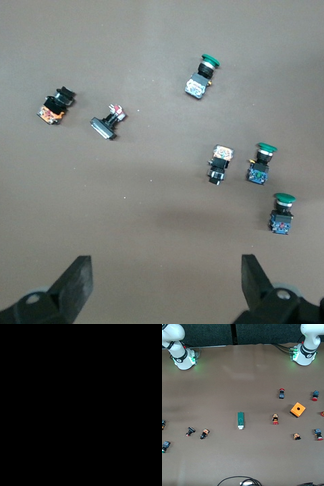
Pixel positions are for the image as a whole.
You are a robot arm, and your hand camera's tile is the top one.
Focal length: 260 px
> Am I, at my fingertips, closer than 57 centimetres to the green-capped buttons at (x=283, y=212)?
Yes.
